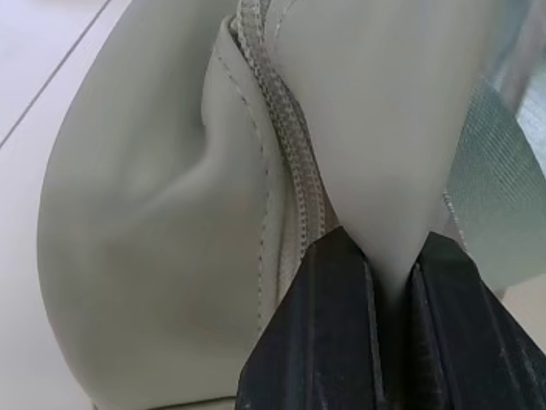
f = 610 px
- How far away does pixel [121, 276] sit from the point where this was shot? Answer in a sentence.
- Pixel [121, 276] appears at a camera distance of 11.5 cm.
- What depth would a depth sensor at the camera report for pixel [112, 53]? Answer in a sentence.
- Pixel [112, 53] lies at roughly 12.2 cm from the camera.
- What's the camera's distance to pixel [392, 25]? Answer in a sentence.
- From where the picture was taken, pixel [392, 25] is about 8.3 cm away.
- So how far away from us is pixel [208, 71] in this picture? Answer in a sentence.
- The scene depth at pixel [208, 71] is 10.9 cm.
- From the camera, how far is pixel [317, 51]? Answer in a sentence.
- From the lens, pixel [317, 51] is about 9.0 cm away.
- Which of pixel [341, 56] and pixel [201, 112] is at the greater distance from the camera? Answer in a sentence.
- Out of pixel [341, 56] and pixel [201, 112], the one further from the camera is pixel [201, 112].
